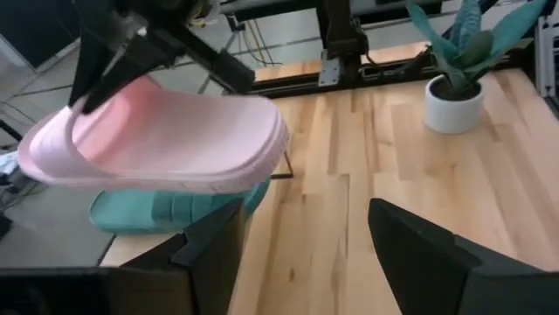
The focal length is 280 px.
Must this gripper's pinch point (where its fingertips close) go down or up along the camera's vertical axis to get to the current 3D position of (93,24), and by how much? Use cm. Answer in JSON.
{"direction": "up", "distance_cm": 10.8}

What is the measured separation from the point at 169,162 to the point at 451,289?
20.6 centimetres

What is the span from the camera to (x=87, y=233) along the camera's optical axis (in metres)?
1.832

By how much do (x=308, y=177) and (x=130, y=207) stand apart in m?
0.319

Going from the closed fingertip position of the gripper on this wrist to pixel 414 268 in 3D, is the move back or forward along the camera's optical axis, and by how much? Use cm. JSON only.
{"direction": "back", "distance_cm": 3.3}

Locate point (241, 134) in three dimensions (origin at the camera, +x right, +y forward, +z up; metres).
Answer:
(-0.031, 0.214, 0.019)

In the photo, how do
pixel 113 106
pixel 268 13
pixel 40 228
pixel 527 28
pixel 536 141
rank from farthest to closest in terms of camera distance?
pixel 40 228, pixel 268 13, pixel 536 141, pixel 527 28, pixel 113 106

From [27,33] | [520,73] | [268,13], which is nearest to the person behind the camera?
[520,73]

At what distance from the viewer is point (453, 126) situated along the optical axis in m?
0.529

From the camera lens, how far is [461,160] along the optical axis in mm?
497

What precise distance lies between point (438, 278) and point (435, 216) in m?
0.433

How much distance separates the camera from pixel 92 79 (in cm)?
19.9

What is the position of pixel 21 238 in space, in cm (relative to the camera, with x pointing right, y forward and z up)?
(-182.8, 196.4, -54.9)

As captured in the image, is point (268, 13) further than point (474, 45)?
Yes

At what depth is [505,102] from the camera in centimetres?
55.6

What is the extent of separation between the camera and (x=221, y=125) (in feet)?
0.751

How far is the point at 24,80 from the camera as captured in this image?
381.6cm

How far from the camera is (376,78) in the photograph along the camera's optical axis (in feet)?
2.279

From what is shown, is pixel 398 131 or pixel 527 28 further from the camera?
pixel 398 131

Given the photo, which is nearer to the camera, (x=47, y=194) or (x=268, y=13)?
(x=268, y=13)

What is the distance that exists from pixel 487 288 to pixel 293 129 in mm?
634

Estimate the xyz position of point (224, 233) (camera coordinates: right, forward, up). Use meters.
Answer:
(-0.016, 0.078, -0.020)

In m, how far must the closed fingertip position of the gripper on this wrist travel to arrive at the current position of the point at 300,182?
0.455

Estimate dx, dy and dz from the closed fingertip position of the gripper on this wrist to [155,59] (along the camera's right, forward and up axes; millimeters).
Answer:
(-98, 86, 88)

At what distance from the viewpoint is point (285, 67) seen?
33.89 inches

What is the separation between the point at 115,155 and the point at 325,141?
453 millimetres

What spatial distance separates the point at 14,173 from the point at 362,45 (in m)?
3.063
